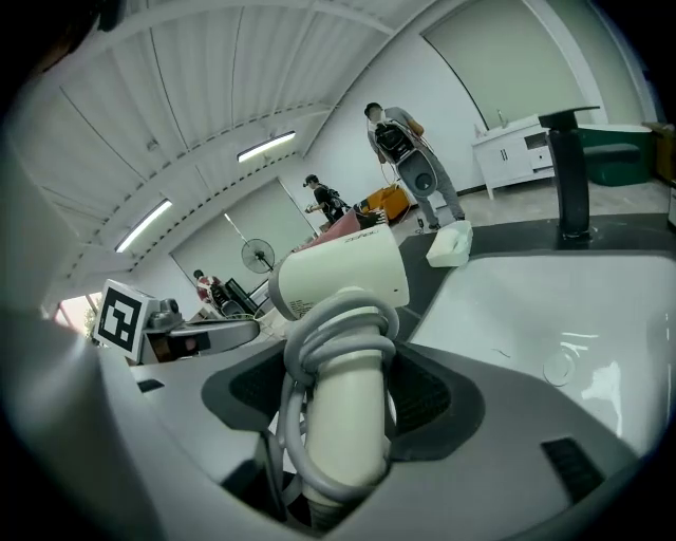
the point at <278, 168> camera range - 410 centimeters
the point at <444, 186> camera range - 138 centimeters
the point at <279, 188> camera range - 419 centimeters
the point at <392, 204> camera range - 287 centimeters
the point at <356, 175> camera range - 361 centimeters
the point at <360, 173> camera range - 349 centimeters
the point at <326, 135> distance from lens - 335 centimeters
